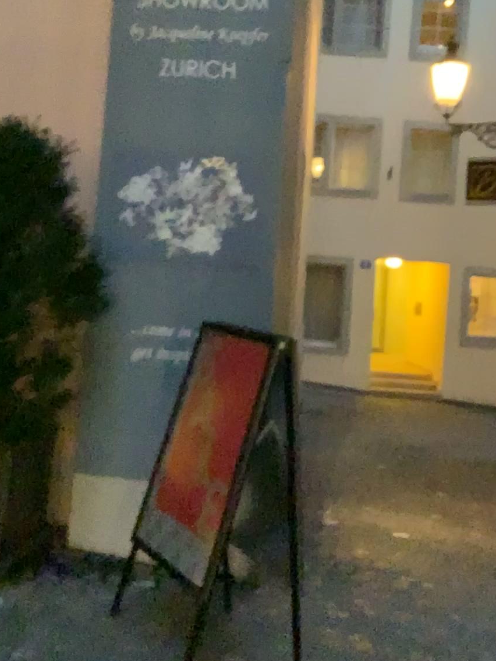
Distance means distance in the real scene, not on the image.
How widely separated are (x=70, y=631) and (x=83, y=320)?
126cm

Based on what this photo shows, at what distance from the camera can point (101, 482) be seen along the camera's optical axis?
4212mm

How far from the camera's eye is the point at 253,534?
11.0 feet

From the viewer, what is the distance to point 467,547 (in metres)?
5.08

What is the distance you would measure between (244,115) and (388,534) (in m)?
2.40

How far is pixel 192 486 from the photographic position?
3296 mm

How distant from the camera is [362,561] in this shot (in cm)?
469

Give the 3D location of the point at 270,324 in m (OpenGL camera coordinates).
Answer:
(0.10, 0.02, -4.10)

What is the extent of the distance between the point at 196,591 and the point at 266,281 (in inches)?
57.2

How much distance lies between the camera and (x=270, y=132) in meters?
4.09

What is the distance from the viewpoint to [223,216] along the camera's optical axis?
414cm

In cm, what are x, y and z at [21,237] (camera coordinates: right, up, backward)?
(-89, 37, -367)

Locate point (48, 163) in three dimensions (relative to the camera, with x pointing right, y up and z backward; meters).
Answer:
(-0.81, 0.67, -3.72)

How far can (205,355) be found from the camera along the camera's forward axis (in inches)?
137

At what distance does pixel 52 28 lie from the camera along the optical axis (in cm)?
432
